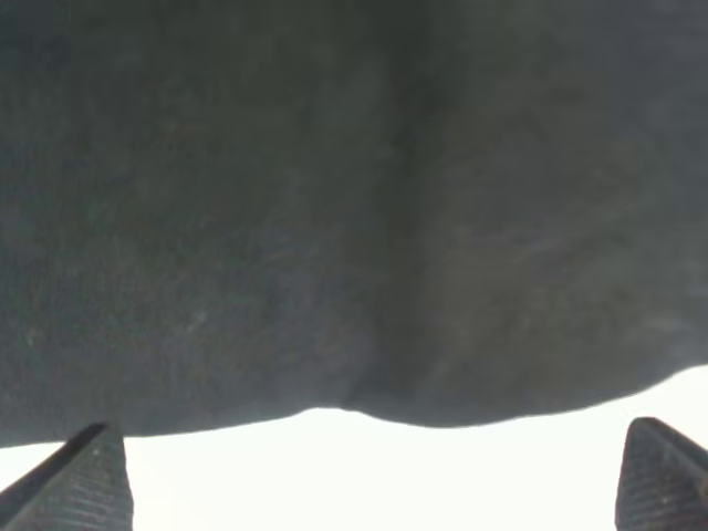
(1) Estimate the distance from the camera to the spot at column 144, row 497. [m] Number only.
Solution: 0.191
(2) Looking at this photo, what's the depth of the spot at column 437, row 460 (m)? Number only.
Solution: 0.181
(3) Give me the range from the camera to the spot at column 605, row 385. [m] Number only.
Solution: 0.164
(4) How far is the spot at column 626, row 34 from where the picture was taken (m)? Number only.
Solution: 0.116
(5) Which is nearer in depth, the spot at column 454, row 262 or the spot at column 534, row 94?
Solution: spot at column 534, row 94
